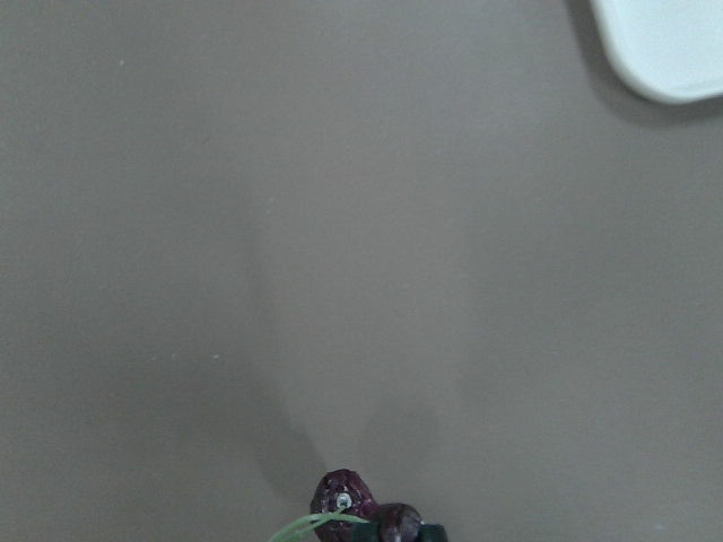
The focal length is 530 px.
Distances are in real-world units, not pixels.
distance from point <491, 473> to point <25, 325> is roughly 21 cm
The picture puts point <652, 518> at a depth of 23 cm.
The distance between the lens and point <25, 325> is 22 cm.
A straight line from point <205, 265> to point <652, 518> would be 23 cm long.
The distance from the camera to point <386, 394> comes out to 23 cm.
Point <491, 473> is at a depth of 23 cm.
The real-world distance between point <386, 394> and point <158, 503> is approximately 10 cm.
